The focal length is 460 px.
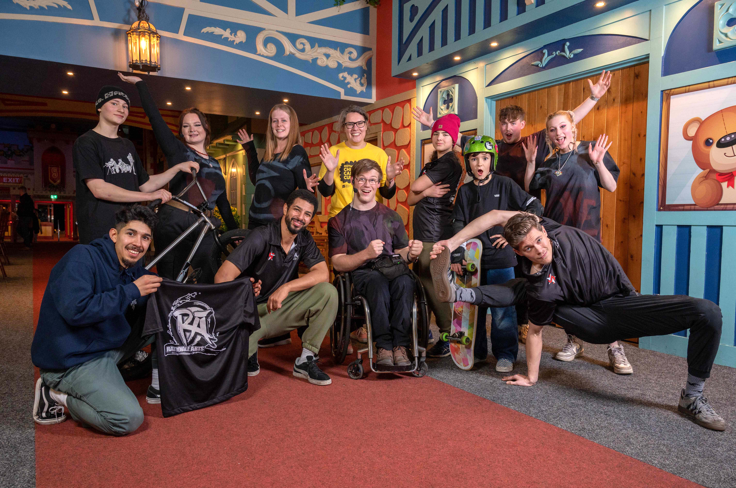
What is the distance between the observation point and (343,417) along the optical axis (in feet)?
6.72

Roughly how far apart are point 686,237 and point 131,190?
349 cm

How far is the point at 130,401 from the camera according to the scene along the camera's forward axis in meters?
1.86

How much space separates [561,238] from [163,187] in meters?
4.26

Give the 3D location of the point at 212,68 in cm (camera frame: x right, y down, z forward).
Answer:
(-173, -196, 514)

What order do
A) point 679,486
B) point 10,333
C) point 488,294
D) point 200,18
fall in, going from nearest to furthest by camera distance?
point 679,486, point 488,294, point 10,333, point 200,18

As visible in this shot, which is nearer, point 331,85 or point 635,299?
point 635,299

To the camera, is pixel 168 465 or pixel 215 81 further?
pixel 215 81

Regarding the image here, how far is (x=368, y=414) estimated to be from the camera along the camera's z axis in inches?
82.1

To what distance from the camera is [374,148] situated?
10.8 feet

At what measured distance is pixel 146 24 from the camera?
4602 mm

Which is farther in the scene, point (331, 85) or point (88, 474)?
point (331, 85)

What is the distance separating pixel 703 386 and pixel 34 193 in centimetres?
2003

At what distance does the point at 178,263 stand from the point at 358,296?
1222mm

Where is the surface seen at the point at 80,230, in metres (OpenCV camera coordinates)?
(-1.55, -0.07, 2.50)

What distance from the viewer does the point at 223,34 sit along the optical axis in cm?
516

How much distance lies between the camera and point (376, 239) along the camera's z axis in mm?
2635

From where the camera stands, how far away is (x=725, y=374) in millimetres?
2703

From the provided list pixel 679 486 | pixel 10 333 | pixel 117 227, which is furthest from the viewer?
pixel 10 333

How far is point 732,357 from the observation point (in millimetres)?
2865

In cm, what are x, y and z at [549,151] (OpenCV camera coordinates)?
(135, -69, 344)

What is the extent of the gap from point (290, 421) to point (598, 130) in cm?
320

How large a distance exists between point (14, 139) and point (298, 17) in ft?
51.4
